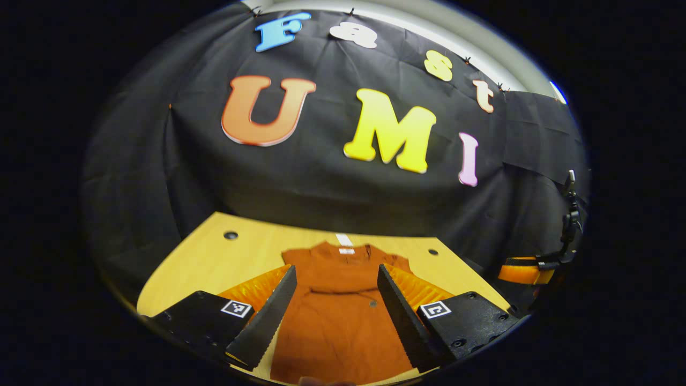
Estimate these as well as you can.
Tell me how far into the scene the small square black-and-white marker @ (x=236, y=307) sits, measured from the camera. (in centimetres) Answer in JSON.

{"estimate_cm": 5.8}

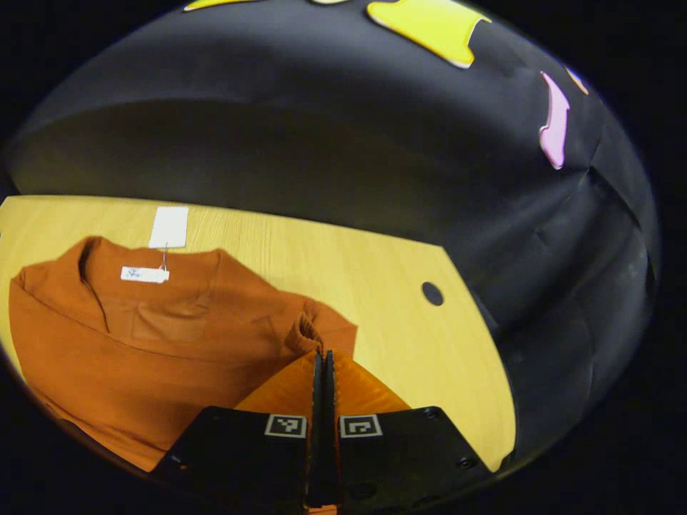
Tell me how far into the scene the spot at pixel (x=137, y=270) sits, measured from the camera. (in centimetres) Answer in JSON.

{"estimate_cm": 17.2}

